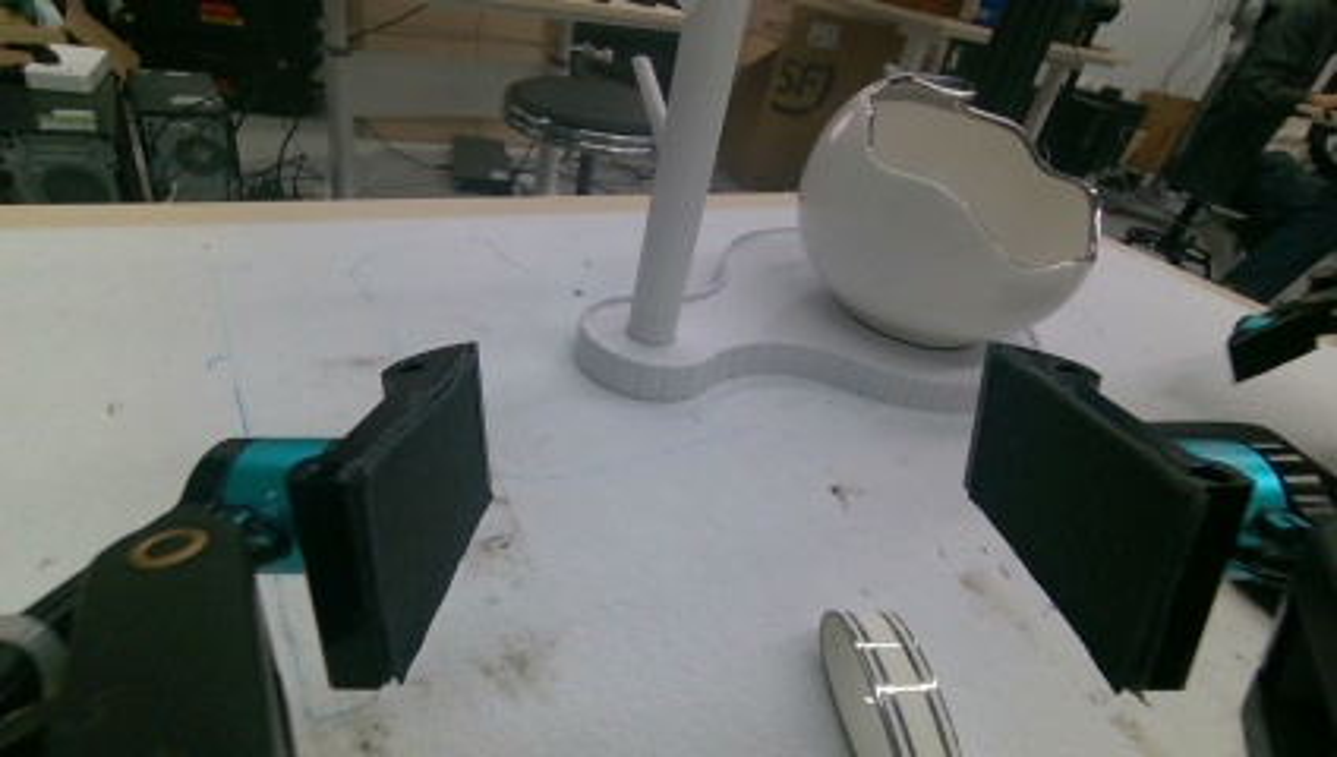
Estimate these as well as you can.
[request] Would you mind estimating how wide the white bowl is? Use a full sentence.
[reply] Edge to edge, the white bowl spans 12.5 centimeters.
